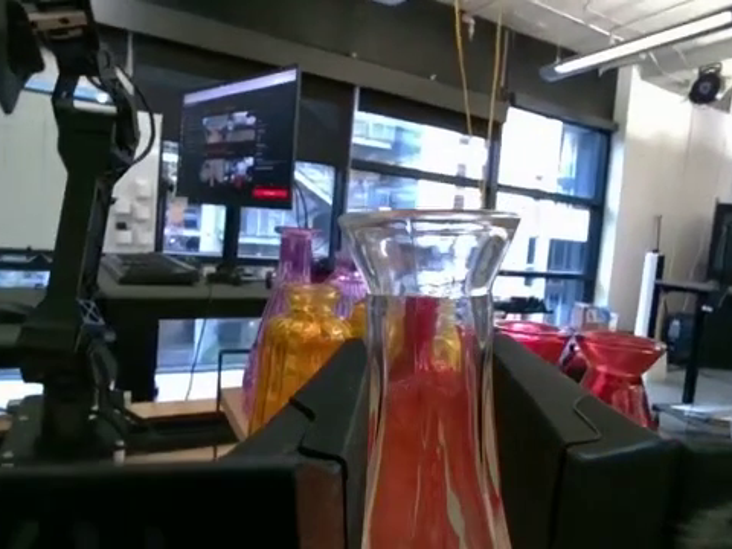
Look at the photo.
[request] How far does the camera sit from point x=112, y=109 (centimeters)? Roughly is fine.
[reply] Somewhere near 58 cm.
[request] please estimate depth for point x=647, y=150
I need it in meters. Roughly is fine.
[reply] That's 4.59 m.
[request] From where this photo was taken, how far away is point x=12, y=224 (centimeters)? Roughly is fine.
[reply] Roughly 291 cm from the viewpoint.
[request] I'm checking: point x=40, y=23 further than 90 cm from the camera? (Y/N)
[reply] N
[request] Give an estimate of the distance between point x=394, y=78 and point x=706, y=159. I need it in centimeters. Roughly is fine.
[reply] Roughly 330 cm.
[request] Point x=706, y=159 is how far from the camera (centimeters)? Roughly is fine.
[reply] About 476 cm from the camera.
